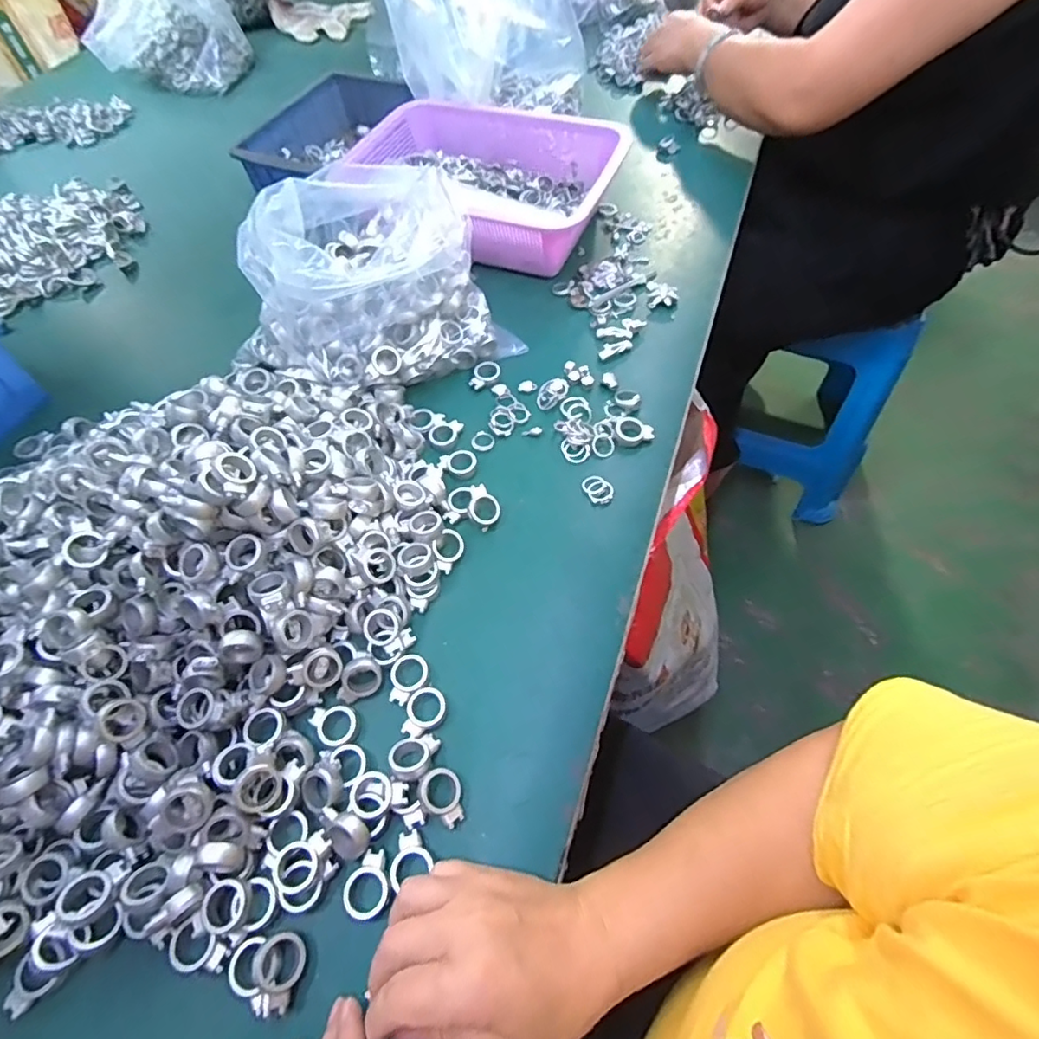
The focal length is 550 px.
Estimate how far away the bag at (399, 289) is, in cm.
51.4
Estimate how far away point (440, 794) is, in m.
0.338
